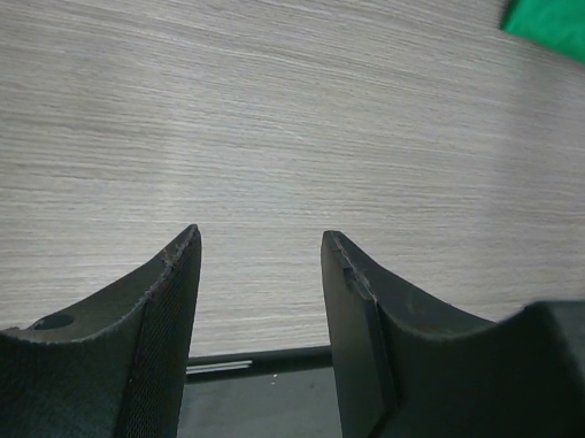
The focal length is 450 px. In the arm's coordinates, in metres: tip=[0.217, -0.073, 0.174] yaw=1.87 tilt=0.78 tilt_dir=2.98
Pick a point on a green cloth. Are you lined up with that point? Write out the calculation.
Green cloth: at (576, 5)
Going straight down, the gripper lands at: (166, 163)
Gap right in the picture ≈ 0.368 m
Gap up in the picture ≈ 0.125 m
Picture right, in the arm's axes = (cos(yaw), sin(yaw)) = (cos(1.87), sin(1.87)) = (-0.295, 0.956)
Picture up, in the arm's axes = (-sin(yaw), cos(yaw)) = (-0.956, -0.295)
Move = gap right * picture right + gap up * picture up = 0.368 * (-0.295, 0.956) + 0.125 * (-0.956, -0.295) = (-0.228, 0.315) m
New position = tip + move = (0.217, -0.073) + (-0.228, 0.315) = (-0.011, 0.242) m
Length of the move = sqrt((-0.228)^2 + 0.315^2) = 0.389 m
Lined up (within 0.02 m)? 0.389 >= 0.02, so no
